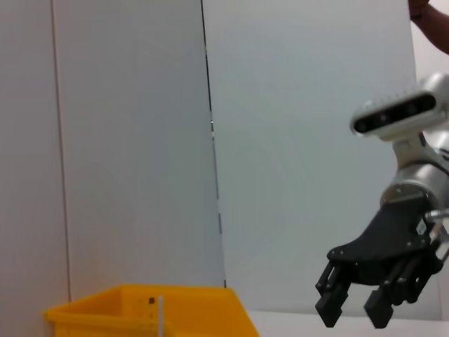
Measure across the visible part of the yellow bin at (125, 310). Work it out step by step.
Physical size: about 23.3 cm
Edge pixels: (48, 311), (244, 311)
Apparent size = 244 - 48 = 196 px
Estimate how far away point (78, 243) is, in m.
0.567
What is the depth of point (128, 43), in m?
0.696
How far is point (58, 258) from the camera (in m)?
0.535
